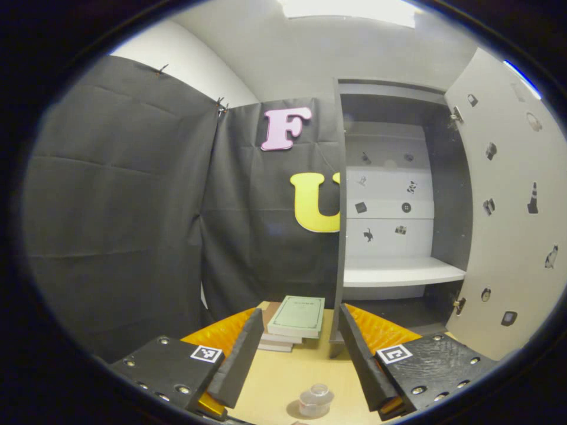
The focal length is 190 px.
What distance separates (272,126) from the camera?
1.080 metres

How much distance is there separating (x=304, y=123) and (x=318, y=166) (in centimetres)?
35.0

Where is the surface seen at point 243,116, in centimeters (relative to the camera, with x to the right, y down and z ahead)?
(-29.9, -76.3, 115.1)

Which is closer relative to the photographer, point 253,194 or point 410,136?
point 410,136

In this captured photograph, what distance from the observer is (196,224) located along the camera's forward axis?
1.066 m

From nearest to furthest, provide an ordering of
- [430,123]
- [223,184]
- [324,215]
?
[430,123] < [324,215] < [223,184]

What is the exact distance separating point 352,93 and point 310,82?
7.452ft

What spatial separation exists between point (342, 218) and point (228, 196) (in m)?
0.797

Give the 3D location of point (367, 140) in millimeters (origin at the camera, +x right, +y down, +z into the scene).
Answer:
(358, -360, 704)

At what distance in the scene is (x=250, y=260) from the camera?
1.022 meters

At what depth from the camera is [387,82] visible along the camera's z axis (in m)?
0.403

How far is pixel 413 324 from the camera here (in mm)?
393

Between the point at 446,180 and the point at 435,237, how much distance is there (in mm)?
261

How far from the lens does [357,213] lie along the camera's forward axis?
0.700 meters

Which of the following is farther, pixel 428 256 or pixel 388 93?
pixel 428 256

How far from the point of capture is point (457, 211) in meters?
0.408

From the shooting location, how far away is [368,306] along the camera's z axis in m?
0.589

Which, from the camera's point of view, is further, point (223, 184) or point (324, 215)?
point (223, 184)

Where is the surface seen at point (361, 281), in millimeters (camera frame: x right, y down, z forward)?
(192, 197, 411)

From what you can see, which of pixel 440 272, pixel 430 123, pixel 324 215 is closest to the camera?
pixel 440 272

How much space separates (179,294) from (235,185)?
78.0cm

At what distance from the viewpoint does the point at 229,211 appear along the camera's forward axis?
106.0cm

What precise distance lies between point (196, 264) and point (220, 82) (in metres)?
2.088
